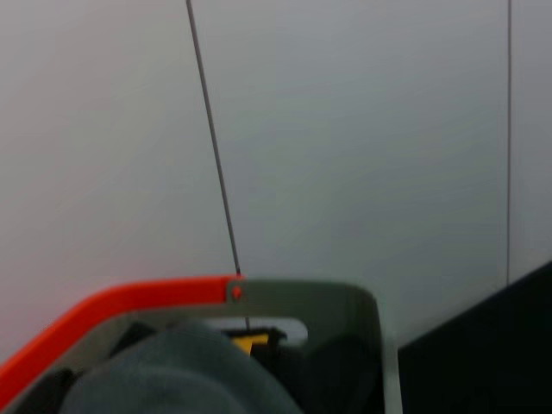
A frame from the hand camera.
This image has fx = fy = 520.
Query: distance camera the towel at column 172, row 374
Measure in cm.
Result: 32.5
Query: If I'm looking through this camera, how far away is the spot at column 461, row 259? Measure in cm.
Result: 73.0
Query: Depth of the spot at column 532, row 97 from the viewer? Measure in cm.
Result: 70.5
Query: Tell me the distance between the camera and the spot at column 402, row 168. Measure in cm.
Result: 63.4
Query: Which would the camera see as farther away: the spot at column 21, row 108 or the spot at column 435, row 24?
Result: spot at column 435, row 24
Query: Depth reading at the spot at column 480, row 44? Measure in cm.
Result: 63.7
Query: How far is it from the spot at column 532, row 97 over to the towel at column 172, row 374? Measure in cm.
Result: 61.2
Query: Distance of the spot at column 59, row 243 from the lens? Measure in cm.
Result: 46.3
